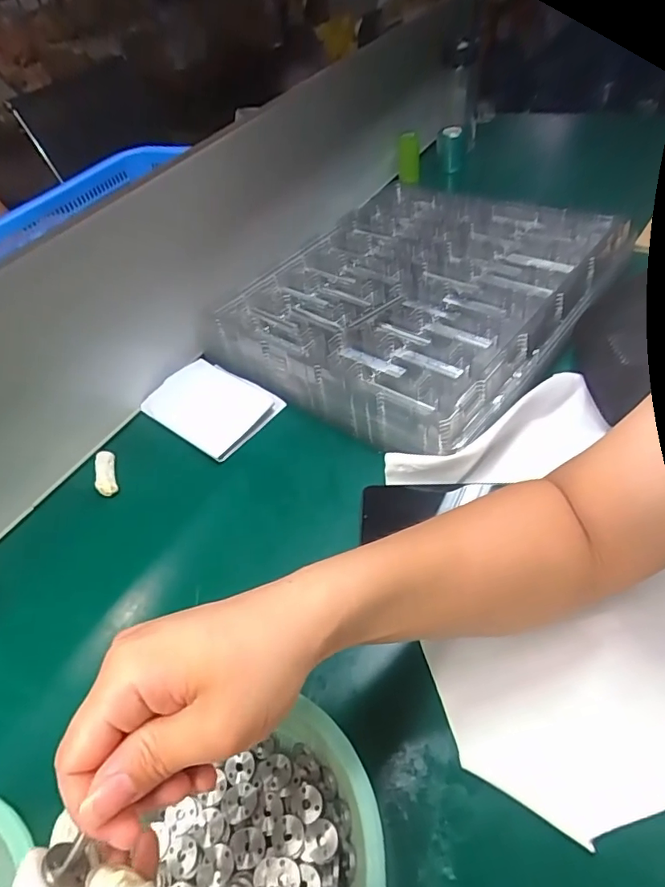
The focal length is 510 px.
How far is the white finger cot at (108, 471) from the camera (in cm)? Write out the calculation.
Edge pixels: (102, 450), (108, 497)
Real size ≈ 5.2 cm
Size in pixels = √((108 - 102)² + (497 - 450)²) = 47 px
Depth = focal length × real size / size in pixels = 510 × 5.2 / 47 = 56.4 cm
